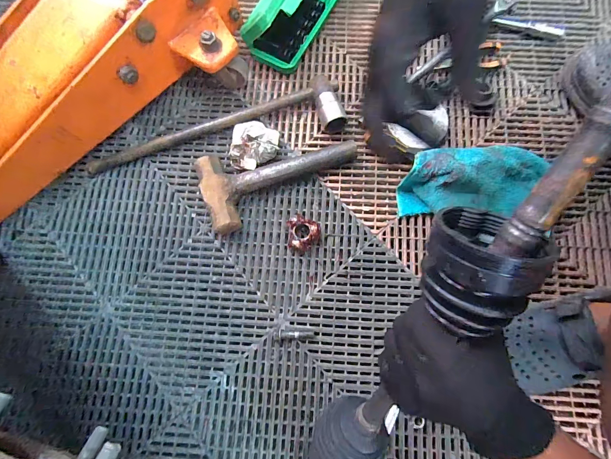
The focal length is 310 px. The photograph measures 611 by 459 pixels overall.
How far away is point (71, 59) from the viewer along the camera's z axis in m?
0.447

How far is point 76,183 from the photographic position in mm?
552

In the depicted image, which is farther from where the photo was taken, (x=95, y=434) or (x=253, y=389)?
(x=253, y=389)

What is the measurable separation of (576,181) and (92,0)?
61.5cm

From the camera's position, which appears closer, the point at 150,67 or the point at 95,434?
the point at 95,434

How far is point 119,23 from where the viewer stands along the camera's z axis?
44.2 cm

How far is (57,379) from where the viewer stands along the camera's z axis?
1.589 ft

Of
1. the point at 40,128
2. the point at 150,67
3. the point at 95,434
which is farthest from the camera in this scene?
the point at 150,67

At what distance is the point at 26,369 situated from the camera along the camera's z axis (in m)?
0.487

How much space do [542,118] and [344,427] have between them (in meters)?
0.592

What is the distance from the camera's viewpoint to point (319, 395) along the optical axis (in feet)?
1.524

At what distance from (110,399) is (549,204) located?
1.949 feet

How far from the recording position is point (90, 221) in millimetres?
541

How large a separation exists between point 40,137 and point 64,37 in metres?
0.146

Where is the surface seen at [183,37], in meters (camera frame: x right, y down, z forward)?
(-0.193, -0.305, 0.493)

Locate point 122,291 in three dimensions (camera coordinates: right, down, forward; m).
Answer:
(-0.298, 0.101, 0.515)

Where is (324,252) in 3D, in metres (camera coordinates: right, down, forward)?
(0.031, 0.038, 0.510)

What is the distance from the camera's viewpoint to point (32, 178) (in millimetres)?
499

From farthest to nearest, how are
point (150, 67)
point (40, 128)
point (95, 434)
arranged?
1. point (150, 67)
2. point (40, 128)
3. point (95, 434)

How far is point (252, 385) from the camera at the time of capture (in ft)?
1.553

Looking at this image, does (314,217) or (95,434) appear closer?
(95,434)

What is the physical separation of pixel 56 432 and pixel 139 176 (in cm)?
40.5

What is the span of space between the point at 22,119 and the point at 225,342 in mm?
439
